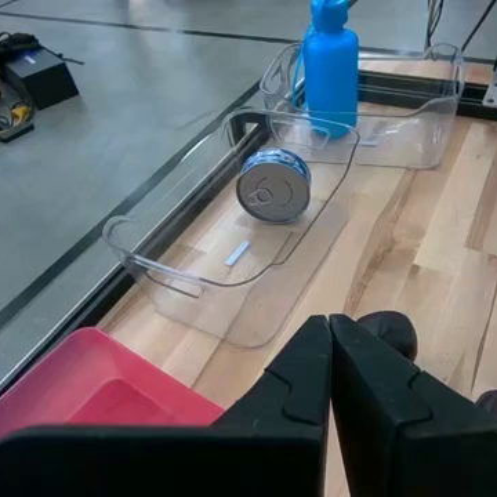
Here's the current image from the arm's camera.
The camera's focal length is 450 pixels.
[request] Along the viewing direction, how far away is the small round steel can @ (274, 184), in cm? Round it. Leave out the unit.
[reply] 51
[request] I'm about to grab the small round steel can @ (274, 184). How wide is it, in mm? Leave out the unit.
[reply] 84
